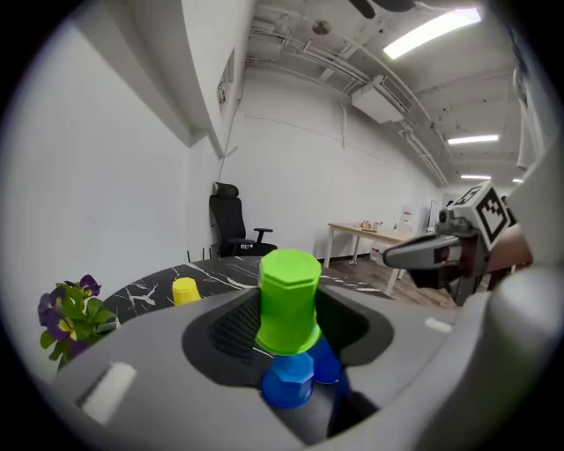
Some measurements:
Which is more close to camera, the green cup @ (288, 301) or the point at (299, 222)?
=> The green cup @ (288, 301).
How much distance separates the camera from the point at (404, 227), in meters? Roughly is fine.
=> 2.71 meters.
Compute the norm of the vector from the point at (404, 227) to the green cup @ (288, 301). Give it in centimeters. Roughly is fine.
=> 408 centimeters.
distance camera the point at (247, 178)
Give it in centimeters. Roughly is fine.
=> 156 centimeters.
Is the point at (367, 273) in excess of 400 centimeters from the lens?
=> No.
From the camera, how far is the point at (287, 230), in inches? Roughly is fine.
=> 73 inches.
